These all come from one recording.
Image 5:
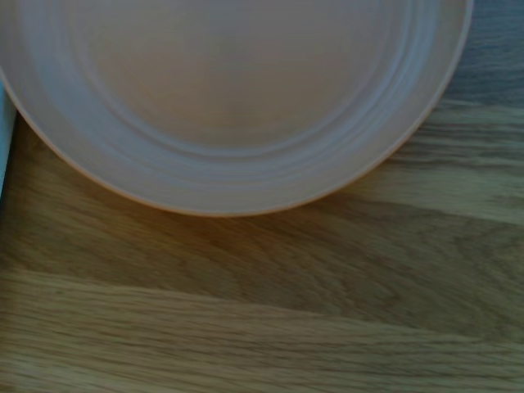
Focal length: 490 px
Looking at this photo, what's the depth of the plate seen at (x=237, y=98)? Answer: Looks like 20.2 centimetres.
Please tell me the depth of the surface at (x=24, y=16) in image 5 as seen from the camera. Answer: That's 19.5 centimetres.
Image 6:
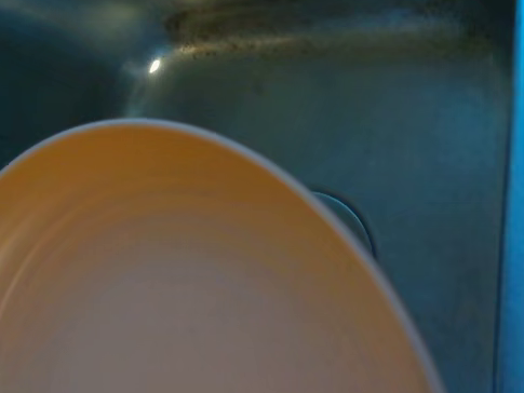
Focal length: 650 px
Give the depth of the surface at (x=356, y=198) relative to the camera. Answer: Its depth is about 44.2 centimetres.
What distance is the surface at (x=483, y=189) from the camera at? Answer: 39.5 centimetres or so.
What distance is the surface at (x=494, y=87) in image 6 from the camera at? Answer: The depth is 39.7 centimetres.
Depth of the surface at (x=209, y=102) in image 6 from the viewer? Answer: The camera is 52.0 centimetres from the surface at (x=209, y=102) in image 6.
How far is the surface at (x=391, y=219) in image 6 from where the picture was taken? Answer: Roughly 42.6 centimetres from the viewpoint.
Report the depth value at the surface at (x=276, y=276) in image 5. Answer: It's 19.7 centimetres away.
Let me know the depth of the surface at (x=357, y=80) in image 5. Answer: The surface at (x=357, y=80) in image 5 sits about 20.0 centimetres away.
